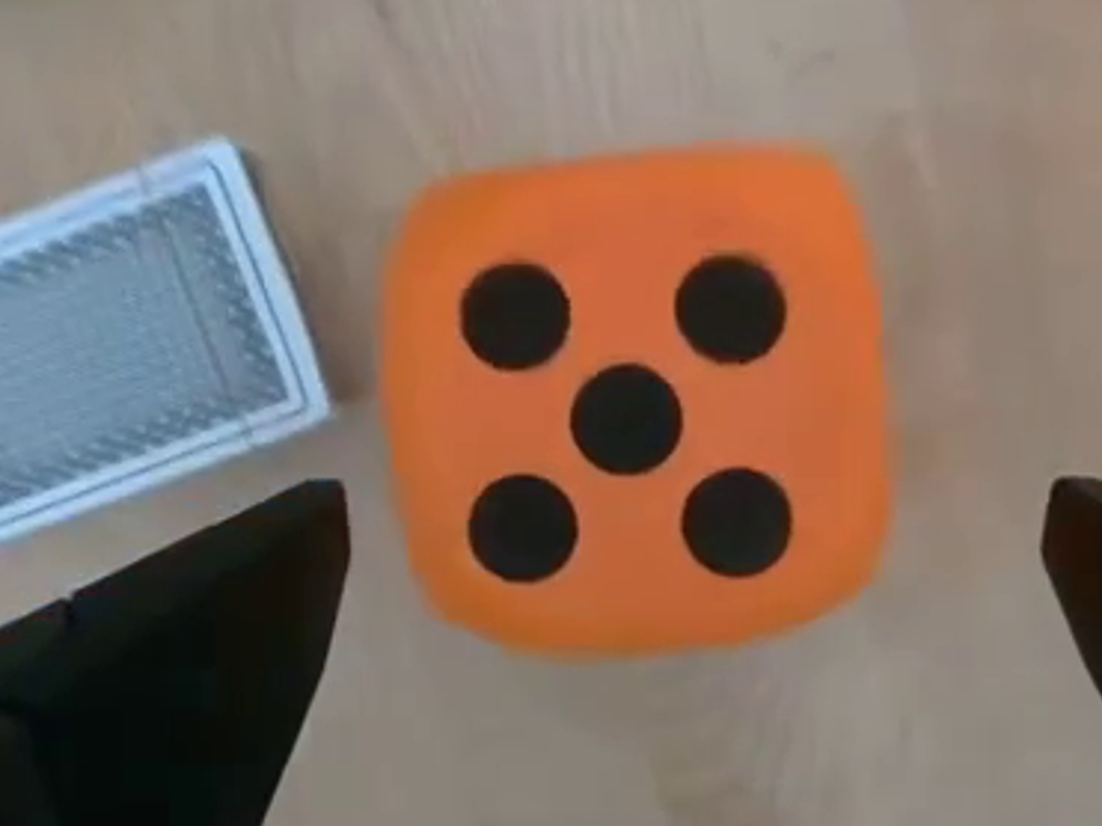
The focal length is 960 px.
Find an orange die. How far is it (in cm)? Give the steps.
Pixel: (640, 393)
Endpoints: (387, 426), (884, 381)
Span in the image = sqrt((884 - 387)**2 + (426 - 381)**2) = 499 px
Physical span ~ 7.6 cm
Depth = focal length * physical span / span in the image = 960 * 7.6 / 499 = 14.6 cm
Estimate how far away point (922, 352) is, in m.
0.222
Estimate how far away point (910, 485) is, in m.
0.224
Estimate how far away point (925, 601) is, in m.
0.226
